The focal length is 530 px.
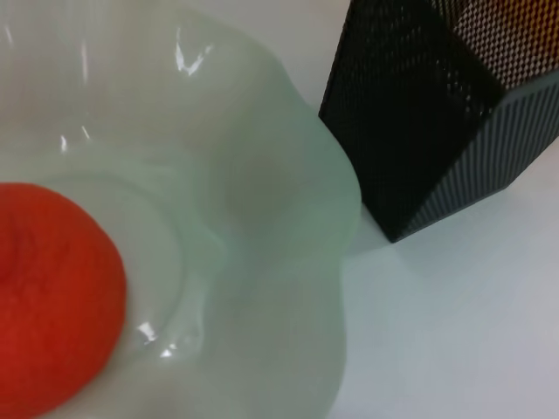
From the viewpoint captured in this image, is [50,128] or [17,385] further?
[50,128]

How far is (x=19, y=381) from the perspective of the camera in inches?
6.36

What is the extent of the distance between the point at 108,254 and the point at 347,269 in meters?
0.10

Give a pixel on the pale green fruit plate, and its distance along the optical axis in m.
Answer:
(279, 219), 0.222 m

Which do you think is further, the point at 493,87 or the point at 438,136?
the point at 438,136

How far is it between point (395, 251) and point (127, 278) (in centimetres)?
12.1

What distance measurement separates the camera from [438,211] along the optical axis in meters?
0.24

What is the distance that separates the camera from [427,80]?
17.4 centimetres

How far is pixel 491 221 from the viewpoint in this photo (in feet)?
0.86

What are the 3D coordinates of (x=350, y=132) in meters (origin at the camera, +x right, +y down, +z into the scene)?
(0.034, -0.035, 0.233)

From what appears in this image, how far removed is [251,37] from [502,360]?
0.678ft

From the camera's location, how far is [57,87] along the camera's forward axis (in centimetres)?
24.3

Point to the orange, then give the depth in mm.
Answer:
[48, 323], 166 mm

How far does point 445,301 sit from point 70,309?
15.8cm

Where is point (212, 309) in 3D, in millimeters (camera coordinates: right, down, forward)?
(-25, 40, 220)

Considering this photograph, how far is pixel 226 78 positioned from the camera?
0.783ft

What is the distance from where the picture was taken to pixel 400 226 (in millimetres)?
233

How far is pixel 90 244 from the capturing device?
0.19 meters

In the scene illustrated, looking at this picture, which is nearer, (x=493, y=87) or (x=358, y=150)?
(x=493, y=87)

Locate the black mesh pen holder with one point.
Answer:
(438, 105)
